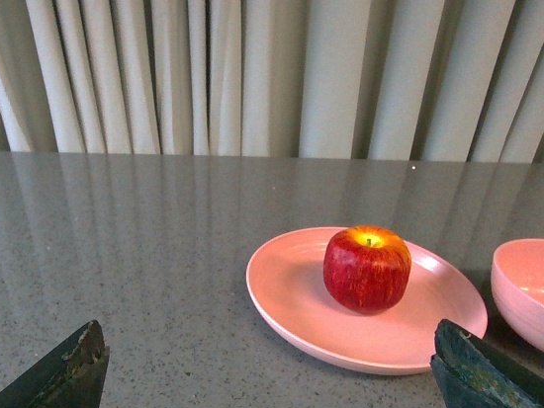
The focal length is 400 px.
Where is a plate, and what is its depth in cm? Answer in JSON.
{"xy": [308, 305], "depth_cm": 34.9}
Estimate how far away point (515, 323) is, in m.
0.30
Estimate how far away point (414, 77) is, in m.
0.65
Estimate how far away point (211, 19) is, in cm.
62.3
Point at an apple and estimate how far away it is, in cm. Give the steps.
Location: (366, 269)
Endpoints: (323, 259), (408, 278)
Apparent span = √((408 − 323)² + (278 − 259)²) = 87 px
Physical span ≈ 6.7 cm
Distance = focal length × physical span / apparent span = 400 × 6.7 / 87 = 30.8 cm
